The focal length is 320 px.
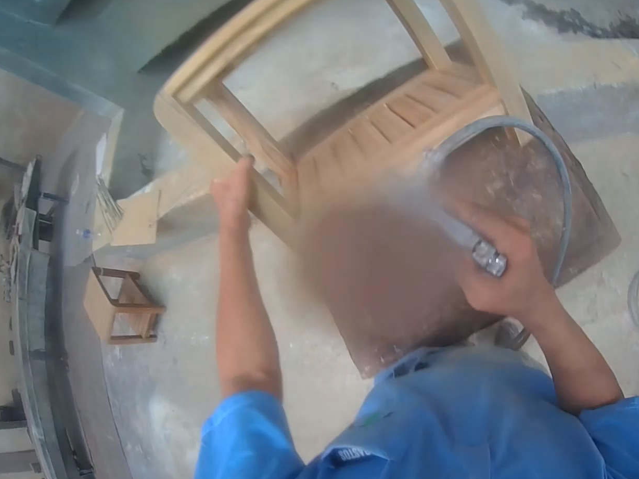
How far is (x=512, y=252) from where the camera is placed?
0.667 feet

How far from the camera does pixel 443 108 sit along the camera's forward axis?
0.509 metres

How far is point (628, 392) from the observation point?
775 mm

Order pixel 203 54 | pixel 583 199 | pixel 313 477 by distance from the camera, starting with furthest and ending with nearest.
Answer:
pixel 583 199 > pixel 203 54 > pixel 313 477

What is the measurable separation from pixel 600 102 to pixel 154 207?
2.076 m

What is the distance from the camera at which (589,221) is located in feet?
1.762

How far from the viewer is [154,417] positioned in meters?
2.244

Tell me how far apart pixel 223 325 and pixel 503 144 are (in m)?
0.725

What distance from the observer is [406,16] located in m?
0.578

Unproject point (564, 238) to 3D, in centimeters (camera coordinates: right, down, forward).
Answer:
(29.0, -0.3, 30.0)

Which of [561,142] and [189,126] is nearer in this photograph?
[189,126]

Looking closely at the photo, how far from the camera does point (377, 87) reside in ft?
2.743

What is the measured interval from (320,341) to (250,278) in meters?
1.130

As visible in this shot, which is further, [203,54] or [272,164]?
[272,164]

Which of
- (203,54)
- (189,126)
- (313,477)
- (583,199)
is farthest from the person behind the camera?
(583,199)

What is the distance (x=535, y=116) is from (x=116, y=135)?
106.93 inches

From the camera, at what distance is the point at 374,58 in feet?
5.944

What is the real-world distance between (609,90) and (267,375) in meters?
1.359

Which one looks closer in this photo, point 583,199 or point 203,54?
point 203,54

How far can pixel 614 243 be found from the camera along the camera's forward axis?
1.670 ft

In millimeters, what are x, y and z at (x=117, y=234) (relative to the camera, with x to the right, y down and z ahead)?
(-1270, -40, 1706)

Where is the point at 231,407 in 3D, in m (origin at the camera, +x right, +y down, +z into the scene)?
(-0.097, 0.175, 0.295)

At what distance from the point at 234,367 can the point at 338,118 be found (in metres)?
0.762
